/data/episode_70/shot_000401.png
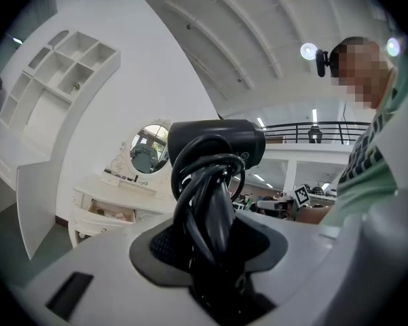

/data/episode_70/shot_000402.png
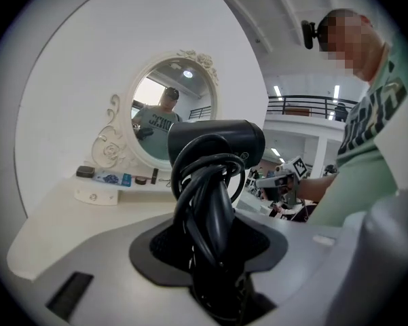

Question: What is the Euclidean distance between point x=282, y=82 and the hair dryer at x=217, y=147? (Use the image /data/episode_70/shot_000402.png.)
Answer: 580 cm

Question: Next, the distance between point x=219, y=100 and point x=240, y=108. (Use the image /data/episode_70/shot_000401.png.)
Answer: 128 cm

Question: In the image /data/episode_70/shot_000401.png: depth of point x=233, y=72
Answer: 372 cm

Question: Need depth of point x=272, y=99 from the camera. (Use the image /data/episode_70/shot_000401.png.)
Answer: 374 cm

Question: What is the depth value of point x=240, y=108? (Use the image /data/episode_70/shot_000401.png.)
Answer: 472 cm

